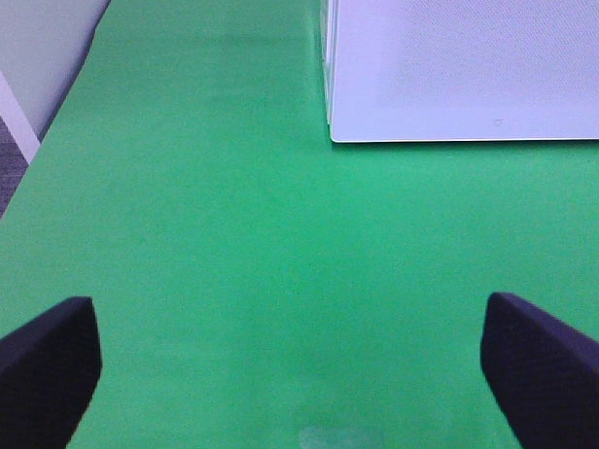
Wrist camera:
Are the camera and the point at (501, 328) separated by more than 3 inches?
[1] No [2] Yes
2

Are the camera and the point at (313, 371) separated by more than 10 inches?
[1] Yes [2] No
1

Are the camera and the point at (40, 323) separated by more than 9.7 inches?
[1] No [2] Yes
1

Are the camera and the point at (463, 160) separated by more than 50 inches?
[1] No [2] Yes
1

